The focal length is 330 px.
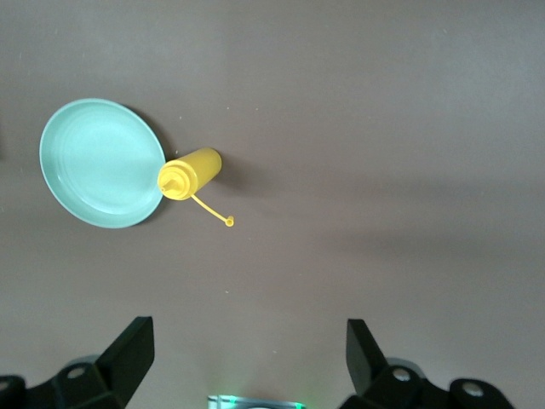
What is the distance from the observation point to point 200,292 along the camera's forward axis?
1.927 feet

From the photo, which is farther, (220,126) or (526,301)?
(526,301)

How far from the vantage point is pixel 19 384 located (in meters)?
0.113

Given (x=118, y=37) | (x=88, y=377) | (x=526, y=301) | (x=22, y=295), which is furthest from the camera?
(x=22, y=295)

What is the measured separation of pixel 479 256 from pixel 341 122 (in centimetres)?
32.0

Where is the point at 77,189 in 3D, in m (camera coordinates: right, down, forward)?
(-0.319, -0.027, 0.532)

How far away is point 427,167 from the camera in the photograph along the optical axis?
49.9 centimetres

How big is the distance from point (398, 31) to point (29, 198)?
634mm

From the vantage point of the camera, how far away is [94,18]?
18.20 inches

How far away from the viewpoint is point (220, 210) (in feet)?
1.764

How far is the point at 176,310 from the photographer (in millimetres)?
602

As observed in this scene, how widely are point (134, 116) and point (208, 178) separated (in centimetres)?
14.9

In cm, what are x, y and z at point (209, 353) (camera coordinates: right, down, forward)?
(-12.4, 28.2, 62.8)

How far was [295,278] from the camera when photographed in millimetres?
567

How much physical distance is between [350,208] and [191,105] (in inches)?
11.45

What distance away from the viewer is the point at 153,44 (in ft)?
1.535

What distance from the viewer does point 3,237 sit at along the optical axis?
0.576 meters

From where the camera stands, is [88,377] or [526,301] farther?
[526,301]

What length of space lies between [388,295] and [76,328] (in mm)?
587

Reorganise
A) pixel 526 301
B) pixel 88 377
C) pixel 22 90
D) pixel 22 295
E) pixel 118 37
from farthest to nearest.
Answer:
1. pixel 22 295
2. pixel 526 301
3. pixel 22 90
4. pixel 118 37
5. pixel 88 377

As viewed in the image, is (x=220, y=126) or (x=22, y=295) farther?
(x=22, y=295)

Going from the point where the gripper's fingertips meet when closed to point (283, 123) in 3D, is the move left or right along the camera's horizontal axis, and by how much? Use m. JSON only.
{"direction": "right", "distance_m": 0.025}

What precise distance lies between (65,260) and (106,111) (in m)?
0.284

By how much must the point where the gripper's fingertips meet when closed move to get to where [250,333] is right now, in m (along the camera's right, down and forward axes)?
(-0.033, 0.177, 0.445)

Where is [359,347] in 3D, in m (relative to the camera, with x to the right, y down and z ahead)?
(0.032, 0.053, 0.123)

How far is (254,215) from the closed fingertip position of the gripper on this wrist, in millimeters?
376

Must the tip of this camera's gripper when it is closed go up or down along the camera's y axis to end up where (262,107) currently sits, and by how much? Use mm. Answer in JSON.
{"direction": "up", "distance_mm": 204}
